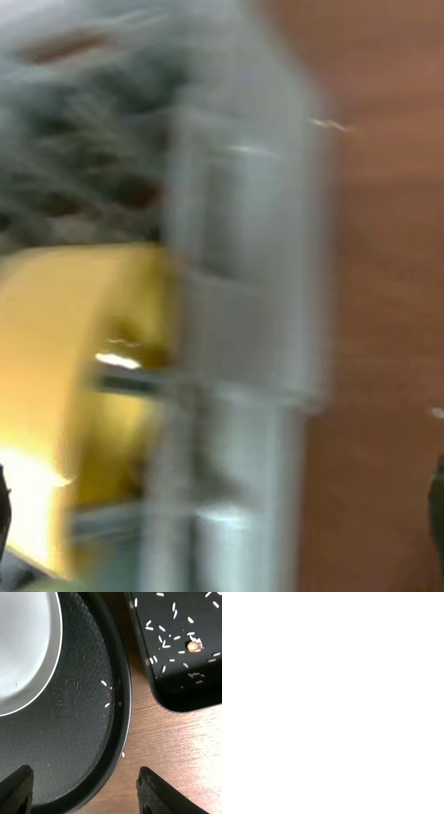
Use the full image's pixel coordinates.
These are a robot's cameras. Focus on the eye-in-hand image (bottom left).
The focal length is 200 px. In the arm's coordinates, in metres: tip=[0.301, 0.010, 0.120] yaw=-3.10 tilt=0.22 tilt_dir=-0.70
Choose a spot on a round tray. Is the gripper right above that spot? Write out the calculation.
Round tray: at (73, 715)
Spot straight below the gripper: (103, 703)
Offset right in the picture ≈ -0.034 m
Offset up in the picture ≈ -0.017 m
Picture right, in the arm's axes = (cos(yaw), sin(yaw)) = (cos(-3.10), sin(-3.10)) = (-0.999, -0.042)
Picture up, in the arm's axes = (-sin(yaw), cos(yaw)) = (0.042, -0.999)
Move = offset right × picture right + offset up × picture up = -0.034 × (-0.999, -0.042) + (-0.017) × (0.042, -0.999) = (0.033, 0.018) m
New position = tip + move = (0.301, 0.010) + (0.033, 0.018) = (0.334, 0.028) m
Length of the move = √(0.033² + 0.018²) = 0.038 m
Lined up (within 0.02 m)? 0.038 ≥ 0.02, so no
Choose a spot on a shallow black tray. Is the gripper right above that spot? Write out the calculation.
Shallow black tray: at (209, 678)
Spot straight below the gripper: (103, 703)
Offset right in the picture ≈ 0.099 m
Offset up in the picture ≈ 0.029 m
Picture right, in the arm's axes = (cos(yaw), sin(yaw)) = (cos(-3.10), sin(-3.10)) = (-0.999, -0.042)
Picture up, in the arm's axes = (-sin(yaw), cos(yaw)) = (0.042, -0.999)
Move = offset right × picture right + offset up × picture up = 0.099 × (-0.999, -0.042) + 0.029 × (0.042, -0.999) = (-0.098, -0.033) m
New position = tip + move = (0.301, 0.010) + (-0.098, -0.033) = (0.203, -0.023) m
Length of the move = √((-0.098)² + (-0.033)²) = 0.103 m
Lined up (within 0.02 m)? 0.103 ≥ 0.02, so no
